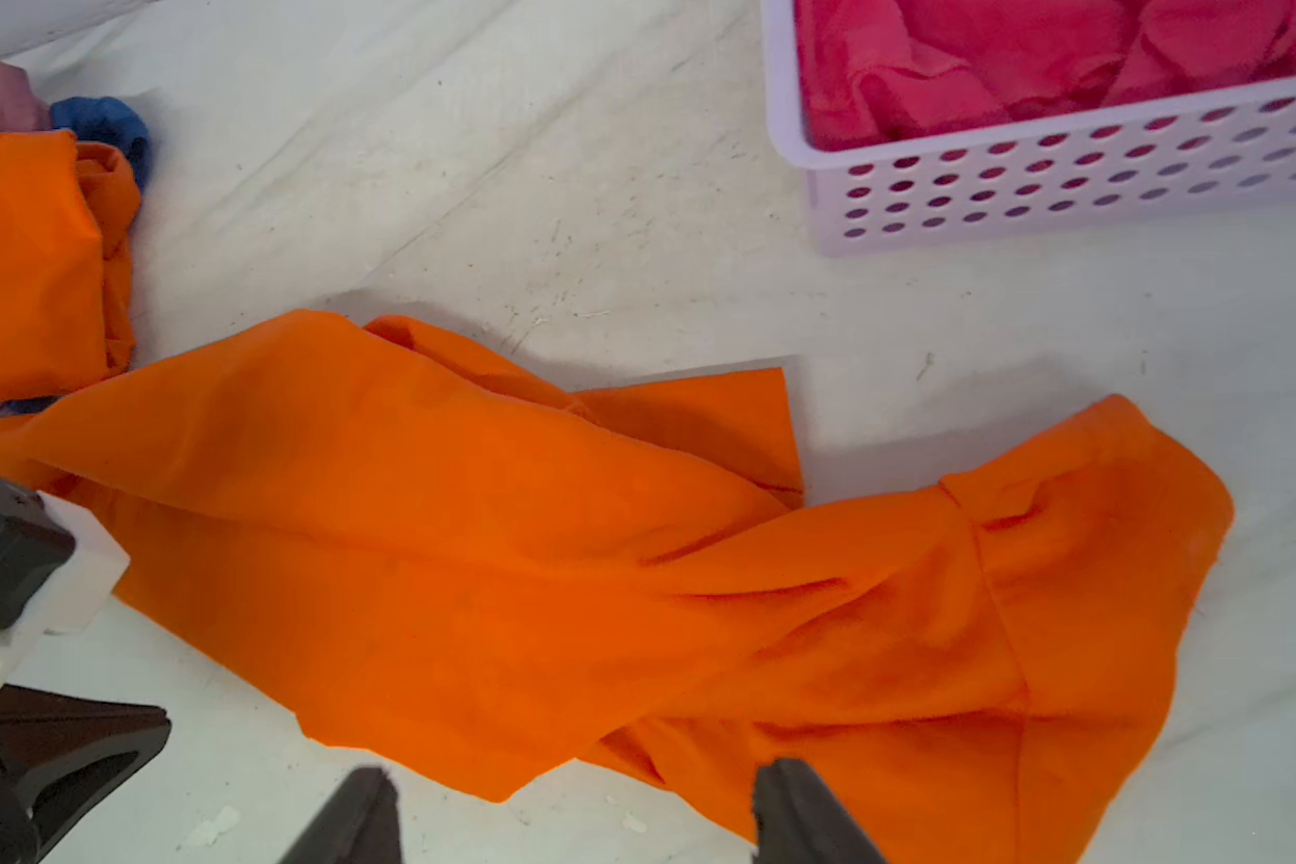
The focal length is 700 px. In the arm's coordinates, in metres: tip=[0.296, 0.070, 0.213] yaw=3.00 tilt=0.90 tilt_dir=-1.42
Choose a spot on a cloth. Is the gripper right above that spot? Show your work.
Cloth: pixel (516, 574)
Spot straight below the gripper: (745, 746)
Gap right in the image ≈ -0.089 m
Gap up in the image ≈ 0.061 m
Image right, in the arm's axes = (cos(yaw), sin(yaw)) = (cos(3.00), sin(3.00)) = (-0.990, 0.141)
Image up, in the arm's axes = (-sin(yaw), cos(yaw)) = (-0.141, -0.990)
Move = gap right × image right + gap up × image up = -0.089 × (-0.990, 0.141) + 0.061 × (-0.141, -0.990) = (0.080, -0.073) m
Target = tip + move = (0.296, 0.070) + (0.080, -0.073) = (0.376, -0.003) m
Distance to move = √(0.080² + (-0.073)²) = 0.108 m
Lined up (within 0.02 m)? 0.108 ≥ 0.02, so no
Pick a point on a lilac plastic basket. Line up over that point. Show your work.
Lilac plastic basket: pixel (1195, 153)
Spot straight below the gripper: (745, 746)
Gap right in the image ≈ 0.170 m
Gap up in the image ≈ 0.176 m
Image right, in the arm's axes = (cos(yaw), sin(yaw)) = (cos(3.00), sin(3.00)) = (-0.990, 0.141)
Image up, in the arm's axes = (-sin(yaw), cos(yaw)) = (-0.141, -0.990)
Move = gap right × image right + gap up × image up = 0.170 × (-0.990, 0.141) + 0.176 × (-0.141, -0.990) = (-0.193, -0.150) m
Target = tip + move = (0.296, 0.070) + (-0.193, -0.150) = (0.103, -0.080) m
Distance to move = √((-0.193)² + (-0.150)²) = 0.244 m
Lined up before moving (within 0.02 m)? 0.244 ≥ 0.02, so no
